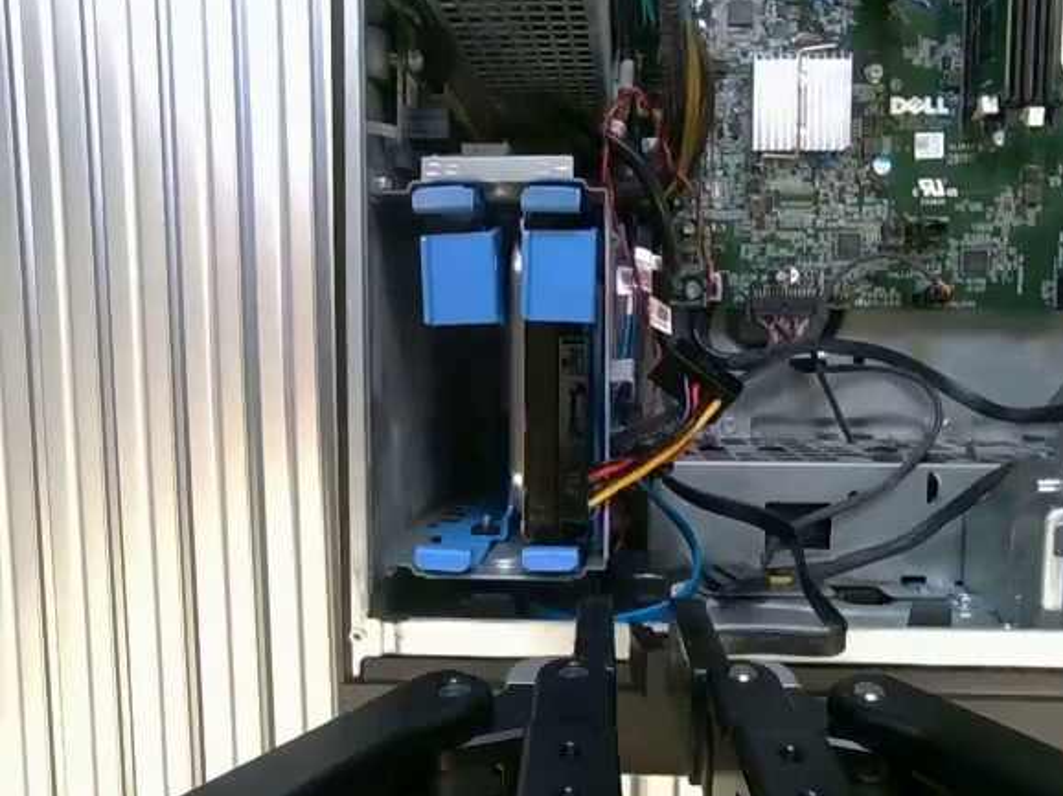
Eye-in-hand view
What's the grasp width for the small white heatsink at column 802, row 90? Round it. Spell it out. four centimetres
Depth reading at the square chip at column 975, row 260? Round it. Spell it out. thirty-four centimetres
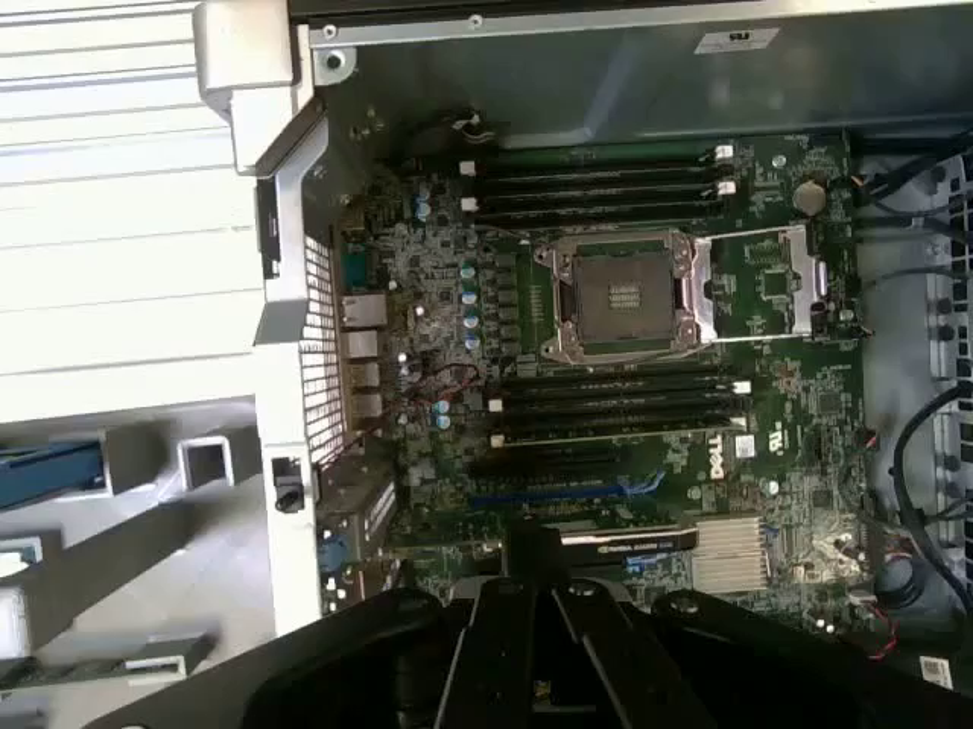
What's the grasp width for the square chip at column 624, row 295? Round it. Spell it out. six centimetres
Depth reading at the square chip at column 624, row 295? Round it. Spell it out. thirty-five centimetres
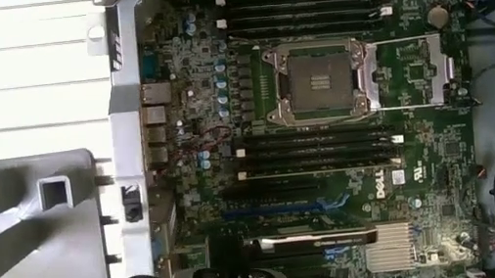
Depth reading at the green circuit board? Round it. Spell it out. thirty-six centimetres
